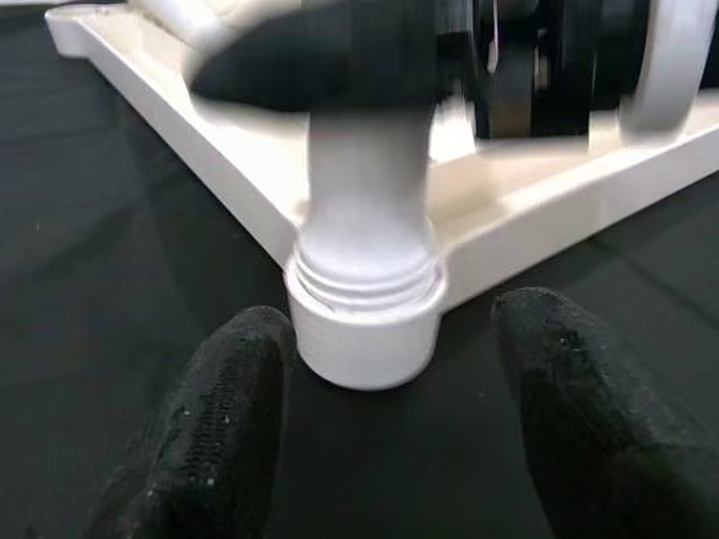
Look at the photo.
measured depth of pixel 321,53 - 13 cm.
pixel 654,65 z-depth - 11 cm.
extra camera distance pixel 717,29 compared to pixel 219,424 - 5 cm.
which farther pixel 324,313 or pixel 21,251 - Pixel 21,251.
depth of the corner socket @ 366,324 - 18 cm.
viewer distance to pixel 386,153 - 16 cm.
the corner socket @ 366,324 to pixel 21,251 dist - 21 cm.
